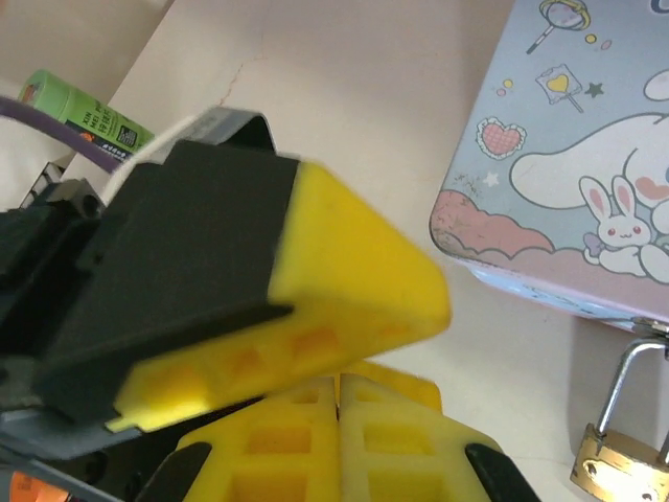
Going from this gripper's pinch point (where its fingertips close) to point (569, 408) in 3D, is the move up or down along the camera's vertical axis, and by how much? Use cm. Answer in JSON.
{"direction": "down", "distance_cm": 3.8}

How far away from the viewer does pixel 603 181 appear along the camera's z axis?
0.137 m

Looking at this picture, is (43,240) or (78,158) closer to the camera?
(43,240)

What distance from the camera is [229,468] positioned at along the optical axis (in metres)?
0.058

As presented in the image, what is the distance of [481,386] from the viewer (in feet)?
0.673

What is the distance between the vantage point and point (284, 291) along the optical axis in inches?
2.37

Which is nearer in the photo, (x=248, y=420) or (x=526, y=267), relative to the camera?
(x=248, y=420)

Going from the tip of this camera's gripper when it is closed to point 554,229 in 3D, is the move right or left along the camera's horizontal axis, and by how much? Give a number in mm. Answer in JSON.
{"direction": "right", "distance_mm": 75}

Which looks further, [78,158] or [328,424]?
[78,158]

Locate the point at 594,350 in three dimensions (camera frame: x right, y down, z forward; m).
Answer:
(0.120, 0.046, 0.185)

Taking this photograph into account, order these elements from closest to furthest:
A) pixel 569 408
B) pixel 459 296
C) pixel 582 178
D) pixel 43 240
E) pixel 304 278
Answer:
pixel 304 278, pixel 43 240, pixel 582 178, pixel 569 408, pixel 459 296

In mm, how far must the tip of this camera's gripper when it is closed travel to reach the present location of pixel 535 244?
92

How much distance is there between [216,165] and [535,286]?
0.389ft

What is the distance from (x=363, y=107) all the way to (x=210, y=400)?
26.2cm

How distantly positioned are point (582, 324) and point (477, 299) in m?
0.049

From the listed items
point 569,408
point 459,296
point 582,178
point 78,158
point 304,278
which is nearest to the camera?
point 304,278

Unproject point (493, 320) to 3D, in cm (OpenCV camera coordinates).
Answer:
(8.4, 3.7, 21.1)

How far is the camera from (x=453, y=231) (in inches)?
6.23

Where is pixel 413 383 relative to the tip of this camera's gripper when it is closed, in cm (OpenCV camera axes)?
(2.4, 0.7, 3.3)

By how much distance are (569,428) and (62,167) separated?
616mm

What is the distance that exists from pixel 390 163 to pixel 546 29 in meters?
0.122

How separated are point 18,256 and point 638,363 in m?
0.223

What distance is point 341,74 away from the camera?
0.315m

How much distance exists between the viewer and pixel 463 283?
0.735ft

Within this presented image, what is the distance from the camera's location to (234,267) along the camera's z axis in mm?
65

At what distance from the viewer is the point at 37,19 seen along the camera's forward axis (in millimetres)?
460

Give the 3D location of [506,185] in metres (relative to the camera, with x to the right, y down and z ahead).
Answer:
(0.066, -0.024, 0.153)
